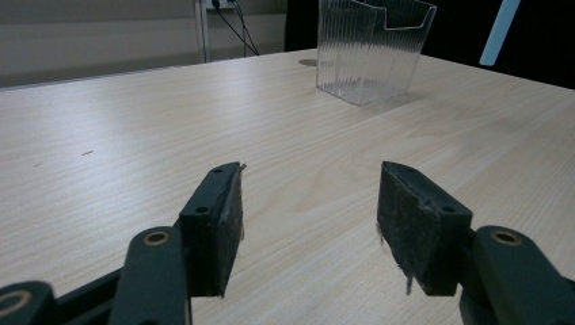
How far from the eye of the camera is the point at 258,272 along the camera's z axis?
15.1 cm

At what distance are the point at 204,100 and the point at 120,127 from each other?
0.098 metres

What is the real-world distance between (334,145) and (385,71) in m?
0.137

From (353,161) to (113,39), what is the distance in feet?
4.966

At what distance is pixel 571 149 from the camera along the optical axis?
0.288 metres

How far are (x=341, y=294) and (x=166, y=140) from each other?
0.638ft

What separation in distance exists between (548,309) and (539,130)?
36.8 cm

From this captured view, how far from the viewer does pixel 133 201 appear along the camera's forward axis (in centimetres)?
19.1

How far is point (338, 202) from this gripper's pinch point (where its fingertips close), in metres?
0.094

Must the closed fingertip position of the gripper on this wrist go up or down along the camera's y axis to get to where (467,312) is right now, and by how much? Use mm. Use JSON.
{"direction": "down", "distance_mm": 26}

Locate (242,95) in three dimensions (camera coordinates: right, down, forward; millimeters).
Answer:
(-56, -82, 360)

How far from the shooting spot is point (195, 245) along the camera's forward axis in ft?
0.227

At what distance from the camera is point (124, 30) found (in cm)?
136.0

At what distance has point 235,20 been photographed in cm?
162.1

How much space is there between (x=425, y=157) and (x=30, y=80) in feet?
5.288

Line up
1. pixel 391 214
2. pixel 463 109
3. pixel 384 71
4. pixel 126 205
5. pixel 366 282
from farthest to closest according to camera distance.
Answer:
1. pixel 463 109
2. pixel 384 71
3. pixel 126 205
4. pixel 366 282
5. pixel 391 214

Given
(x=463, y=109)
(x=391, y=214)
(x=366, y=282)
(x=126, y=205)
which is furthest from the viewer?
(x=463, y=109)

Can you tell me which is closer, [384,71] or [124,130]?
[124,130]

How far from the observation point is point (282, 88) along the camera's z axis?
38.7cm

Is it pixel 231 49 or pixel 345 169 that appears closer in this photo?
pixel 345 169

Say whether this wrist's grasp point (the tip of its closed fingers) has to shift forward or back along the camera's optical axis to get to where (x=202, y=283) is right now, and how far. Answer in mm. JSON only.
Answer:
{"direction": "back", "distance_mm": 42}

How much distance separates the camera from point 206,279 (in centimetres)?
7.1

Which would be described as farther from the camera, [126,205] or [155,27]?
[155,27]

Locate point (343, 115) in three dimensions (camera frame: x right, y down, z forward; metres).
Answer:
(0.062, -0.052, 0.325)

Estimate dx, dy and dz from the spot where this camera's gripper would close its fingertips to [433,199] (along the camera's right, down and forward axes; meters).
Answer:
(0.027, 0.002, -0.040)

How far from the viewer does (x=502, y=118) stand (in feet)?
1.136

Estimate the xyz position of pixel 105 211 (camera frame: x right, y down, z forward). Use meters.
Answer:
(-0.113, 0.031, 0.181)
